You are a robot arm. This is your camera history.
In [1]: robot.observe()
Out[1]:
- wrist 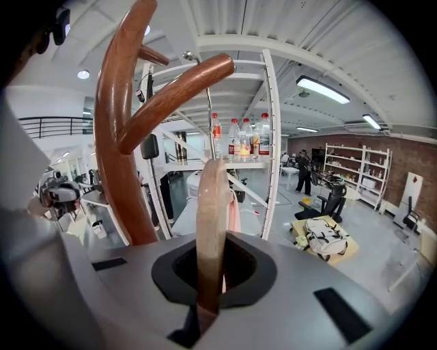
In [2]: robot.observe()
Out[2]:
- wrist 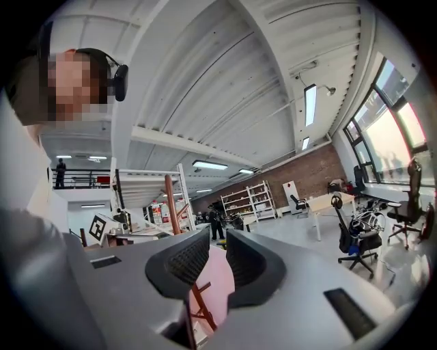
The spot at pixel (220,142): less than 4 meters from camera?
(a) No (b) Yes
(b)
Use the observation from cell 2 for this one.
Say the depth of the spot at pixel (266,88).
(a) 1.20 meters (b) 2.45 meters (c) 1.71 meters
(a)
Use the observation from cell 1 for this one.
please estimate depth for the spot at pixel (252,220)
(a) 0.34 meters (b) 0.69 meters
(b)
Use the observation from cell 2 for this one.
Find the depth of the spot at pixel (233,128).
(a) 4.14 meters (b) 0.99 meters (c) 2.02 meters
(c)
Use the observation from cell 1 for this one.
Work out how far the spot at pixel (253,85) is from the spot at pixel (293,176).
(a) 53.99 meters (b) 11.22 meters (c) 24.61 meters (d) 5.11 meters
(d)
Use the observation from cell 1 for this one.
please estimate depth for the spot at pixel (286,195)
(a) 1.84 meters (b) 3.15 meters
(b)
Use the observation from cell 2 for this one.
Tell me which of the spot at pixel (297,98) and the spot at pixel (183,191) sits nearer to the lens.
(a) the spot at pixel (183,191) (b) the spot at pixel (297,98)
(a)
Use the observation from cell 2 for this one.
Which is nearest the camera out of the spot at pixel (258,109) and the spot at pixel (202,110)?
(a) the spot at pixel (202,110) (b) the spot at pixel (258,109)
(a)
